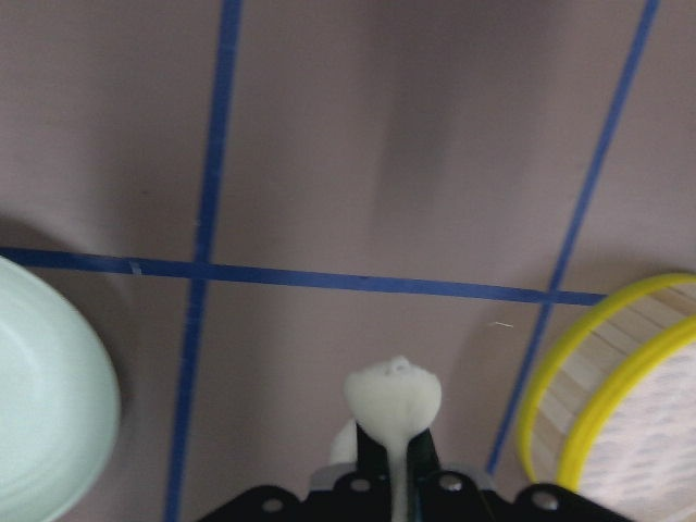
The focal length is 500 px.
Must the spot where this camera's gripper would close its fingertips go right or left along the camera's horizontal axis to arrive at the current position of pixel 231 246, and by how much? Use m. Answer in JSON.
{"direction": "left", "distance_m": 0.082}

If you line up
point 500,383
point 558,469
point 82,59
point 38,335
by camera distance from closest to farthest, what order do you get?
point 82,59 < point 38,335 < point 558,469 < point 500,383

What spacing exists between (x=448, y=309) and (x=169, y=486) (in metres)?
0.222

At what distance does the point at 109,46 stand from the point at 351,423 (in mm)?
211

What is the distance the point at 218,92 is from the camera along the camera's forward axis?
0.260 meters

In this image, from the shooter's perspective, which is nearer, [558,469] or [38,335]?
[38,335]

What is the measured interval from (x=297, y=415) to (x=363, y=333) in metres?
0.074

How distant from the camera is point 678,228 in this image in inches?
14.57

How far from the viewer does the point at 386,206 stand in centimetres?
30.6

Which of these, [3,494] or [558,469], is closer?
[3,494]

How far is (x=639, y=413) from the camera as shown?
1.278 ft

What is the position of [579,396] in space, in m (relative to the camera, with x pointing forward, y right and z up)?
(0.344, 0.155, -0.093)

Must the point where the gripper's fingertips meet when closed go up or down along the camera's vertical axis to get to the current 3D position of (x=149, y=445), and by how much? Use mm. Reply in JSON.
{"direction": "down", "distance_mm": 60}

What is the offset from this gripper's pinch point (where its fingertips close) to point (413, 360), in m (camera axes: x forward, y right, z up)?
(0.190, 0.031, -0.012)

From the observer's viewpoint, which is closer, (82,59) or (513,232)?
(82,59)

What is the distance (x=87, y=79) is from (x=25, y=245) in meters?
0.092

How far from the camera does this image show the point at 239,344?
0.313 meters

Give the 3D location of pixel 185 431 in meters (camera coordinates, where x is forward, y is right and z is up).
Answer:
(0.324, -0.108, -0.110)

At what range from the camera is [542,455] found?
0.370m

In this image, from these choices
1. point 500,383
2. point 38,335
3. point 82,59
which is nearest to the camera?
point 82,59

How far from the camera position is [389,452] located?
13.5cm

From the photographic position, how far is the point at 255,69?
261mm

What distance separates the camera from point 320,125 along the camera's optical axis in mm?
279

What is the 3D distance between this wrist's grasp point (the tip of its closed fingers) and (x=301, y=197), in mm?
166

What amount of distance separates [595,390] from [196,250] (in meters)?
0.271

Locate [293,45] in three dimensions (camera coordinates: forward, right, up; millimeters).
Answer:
(261, -31, 112)

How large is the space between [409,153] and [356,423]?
0.602 ft
